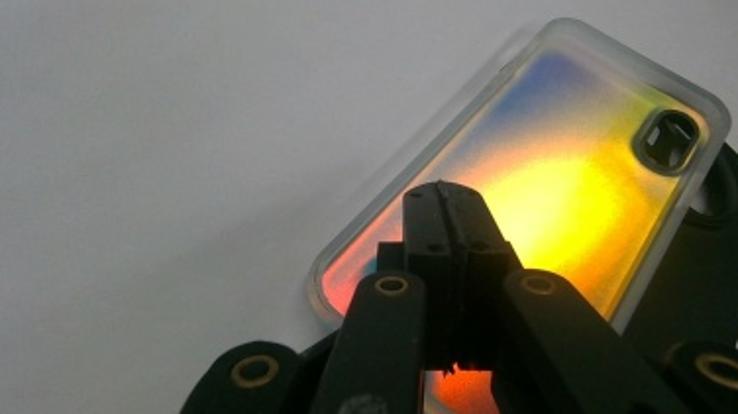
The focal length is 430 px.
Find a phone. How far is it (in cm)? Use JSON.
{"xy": [583, 140], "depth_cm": 16.1}
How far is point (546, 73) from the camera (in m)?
0.169
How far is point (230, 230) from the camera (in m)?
0.114
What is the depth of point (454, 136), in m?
0.146
